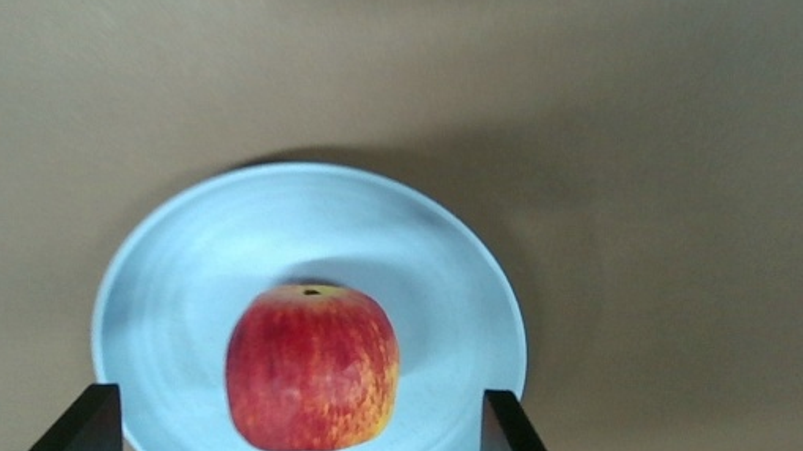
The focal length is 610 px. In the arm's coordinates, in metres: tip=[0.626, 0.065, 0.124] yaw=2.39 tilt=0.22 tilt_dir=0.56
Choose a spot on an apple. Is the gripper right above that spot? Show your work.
Apple: at (311, 369)
Spot straight below the gripper: (323, 306)
Offset right in the image: about -0.003 m
Offset up in the image: about -0.014 m
Image right, in the arm's axes = (cos(yaw), sin(yaw)) = (cos(2.39), sin(2.39)) = (-0.731, 0.683)
Image up, in the arm's axes = (-sin(yaw), cos(yaw)) = (-0.683, -0.731)
Move = offset right * image right + offset up * image up = -0.003 * (-0.731, 0.683) + (-0.014) * (-0.683, -0.731) = (0.012, 0.008) m
Target = tip + move = (0.626, 0.065) + (0.012, 0.008) = (0.638, 0.073) m
Length of the move = sqrt(0.012^2 + 0.008^2) = 0.014 m
Lined up (within 0.02 m)? 0.014 < 0.02, so yes
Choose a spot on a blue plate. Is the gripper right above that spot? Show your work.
Blue plate: at (172, 281)
Spot straight below the gripper: (323, 306)
Offset right in the image: about -0.075 m
Offset up in the image: about -0.013 m (measured in the arm's xy plane; from this camera angle, the point appears above the landing spot)
Image right, in the arm's axes = (cos(yaw), sin(yaw)) = (cos(2.39), sin(2.39)) = (-0.731, 0.683)
Image up, in the arm's axes = (-sin(yaw), cos(yaw)) = (-0.683, -0.731)
Move = offset right * image right + offset up * image up = -0.075 * (-0.731, 0.683) + (-0.013) * (-0.683, -0.731) = (0.064, -0.042) m
Target = tip + move = (0.626, 0.065) + (0.064, -0.042) = (0.690, 0.023) m
Length of the move = sqrt(0.064^2 + (-0.042)^2) = 0.077 m
Lined up (within 0.02 m)? 0.077 >= 0.02, so no
